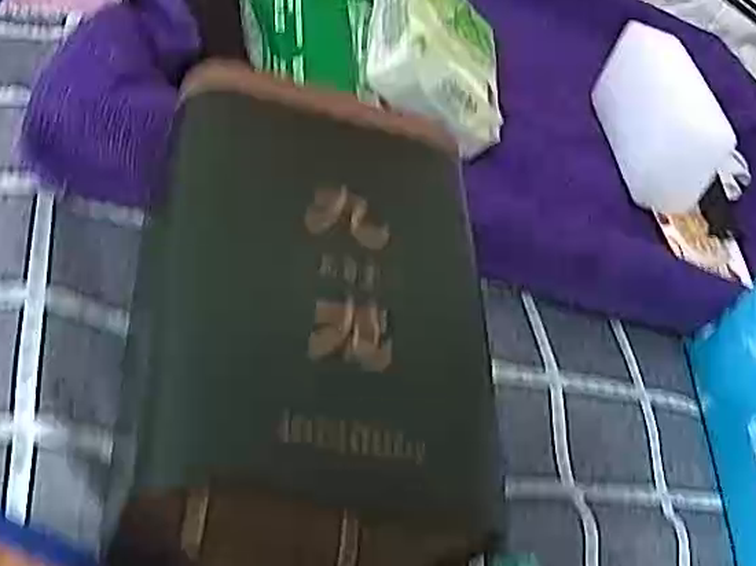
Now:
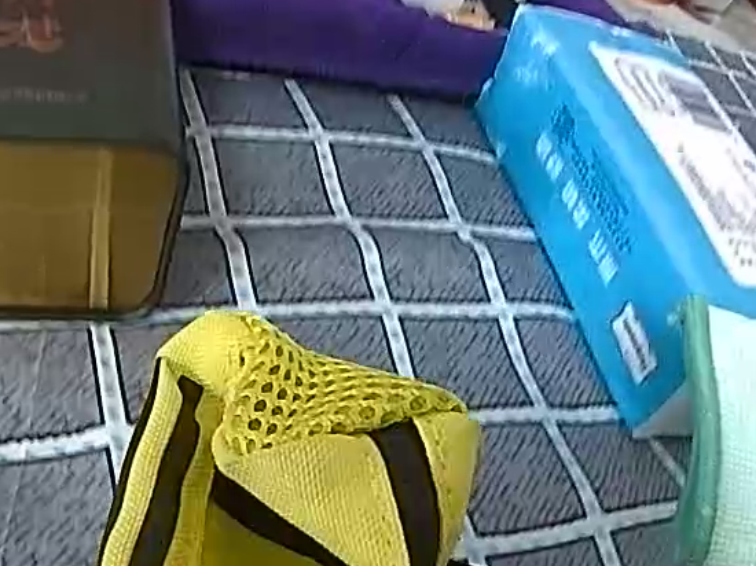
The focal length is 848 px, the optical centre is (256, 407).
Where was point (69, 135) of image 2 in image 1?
[407, 508]
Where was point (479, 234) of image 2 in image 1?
[679, 507]
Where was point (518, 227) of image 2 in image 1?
[710, 494]
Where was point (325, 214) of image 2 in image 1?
[551, 479]
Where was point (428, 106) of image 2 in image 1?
[644, 337]
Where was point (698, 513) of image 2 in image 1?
out of view
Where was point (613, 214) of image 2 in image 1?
out of view
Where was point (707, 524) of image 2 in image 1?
out of view
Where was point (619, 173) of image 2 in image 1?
out of view
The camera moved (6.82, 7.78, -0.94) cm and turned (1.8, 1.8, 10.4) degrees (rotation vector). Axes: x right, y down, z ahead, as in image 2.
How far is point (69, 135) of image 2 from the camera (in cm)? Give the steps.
Match in image 1: (407, 508)
Lens distortion: too large to triangulate
Depth ≈ 17.2 cm
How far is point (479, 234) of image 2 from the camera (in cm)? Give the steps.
Match in image 1: (679, 507)
Lens distortion: too large to triangulate
Depth ≈ 28.5 cm
